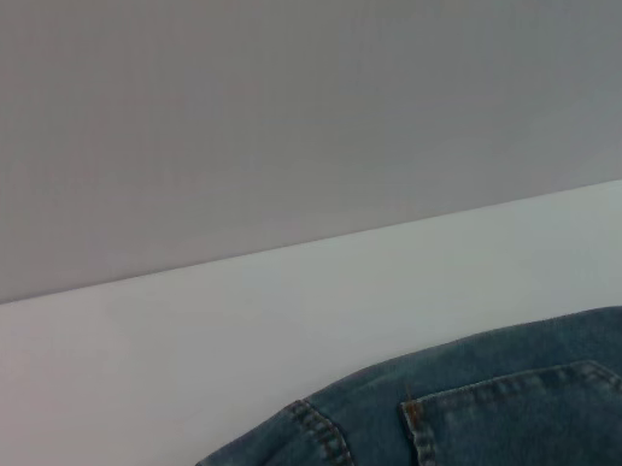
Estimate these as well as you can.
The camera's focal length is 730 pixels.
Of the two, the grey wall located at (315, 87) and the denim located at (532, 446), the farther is the grey wall.
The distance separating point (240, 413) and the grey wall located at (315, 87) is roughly 168 mm.
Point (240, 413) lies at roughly 342 mm from the camera.
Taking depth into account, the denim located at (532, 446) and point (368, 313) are 112 mm apart.
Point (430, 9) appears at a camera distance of 377 mm.
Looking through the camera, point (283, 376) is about 360 mm away.
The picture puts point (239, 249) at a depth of 432 mm.
